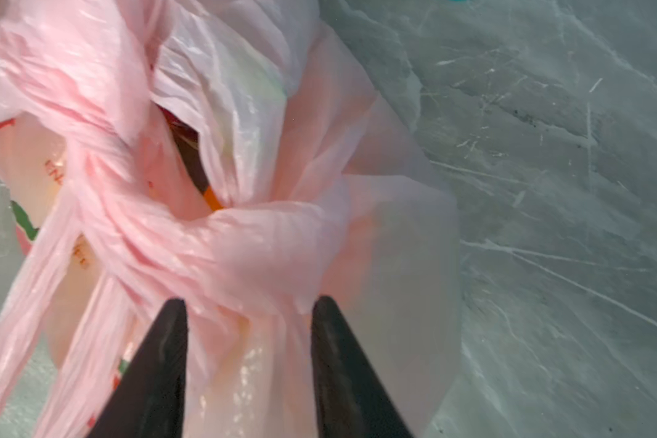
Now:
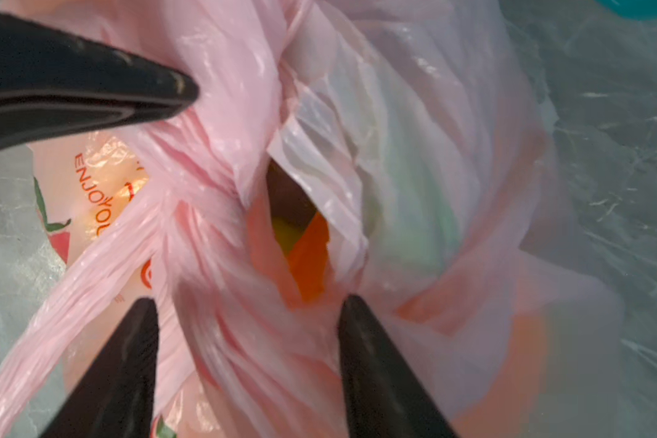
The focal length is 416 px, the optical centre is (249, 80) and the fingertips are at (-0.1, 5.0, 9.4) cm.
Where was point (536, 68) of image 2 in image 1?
[399, 50]
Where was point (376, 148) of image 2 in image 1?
[214, 71]
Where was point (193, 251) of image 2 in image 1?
[98, 197]
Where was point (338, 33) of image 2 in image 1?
[179, 3]
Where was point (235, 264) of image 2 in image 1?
[130, 195]
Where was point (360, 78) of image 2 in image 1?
[197, 29]
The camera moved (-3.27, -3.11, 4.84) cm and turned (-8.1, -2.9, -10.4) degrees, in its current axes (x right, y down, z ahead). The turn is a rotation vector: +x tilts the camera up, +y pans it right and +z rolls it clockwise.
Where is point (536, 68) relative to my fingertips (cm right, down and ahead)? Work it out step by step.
Same point in image 1: (399, 50)
Lens distortion: small
Without the rotation = (399, 50) rotated by (8.1, 2.9, 10.4) degrees = (434, 20)
Parallax in x = 434 - 536 = -102 px
Pixels from centre = 434 - 249 = 185 px
Depth = (focal length * move right - pixels from centre * move ahead) / parallax = (416 * (-3.27) - 185 * 4.84) / (-102) = (-1360.32 - 895.4) / (-102) = -2255.72 / (-102) = 22.1 cm
Right of the camera = (x - centre x) * depth / focal length = (536 - 249) * 22.1 / 416 = 15.2 cm
Down from the camera = (y - centre y) * depth / focal length = (68 - 80) * 22.1 / 416 = -0.6 cm
From the fingertips = (right, down, depth) - fingertips = (15.2, -0.6, 22.1) - (-0.1, 5.0, 9.4) = (15.3, -5.6, 12.7) cm
Is that point where the fingertips would close? no
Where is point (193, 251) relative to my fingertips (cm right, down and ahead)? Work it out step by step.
Same point in image 1: (98, 197)
Lens distortion: small
Without the rotation = (98, 197) rotated by (8.1, 2.9, 10.4) degrees = (112, 109)
Parallax in y = 109 - 251 = -142 px
Pixels from centre = 109 - 80 = 29 px
Depth = (focal length * move down - pixels from centre * move ahead) / parallax = (416 * (-3.11) - 29 * 4.84) / (-142) = (-1293.76 - 140.36) / (-142) = -1434.12 / (-142) = 10.1 cm
Right of the camera ~ -1.4 cm
Down from the camera ~ 3.9 cm
From the fingertips = (right, down, depth) - fingertips = (-1.4, 3.9, 10.1) - (-0.1, 5.0, 9.4) = (-1.3, -1.1, 0.7) cm
Is that point where the fingertips would close? maybe
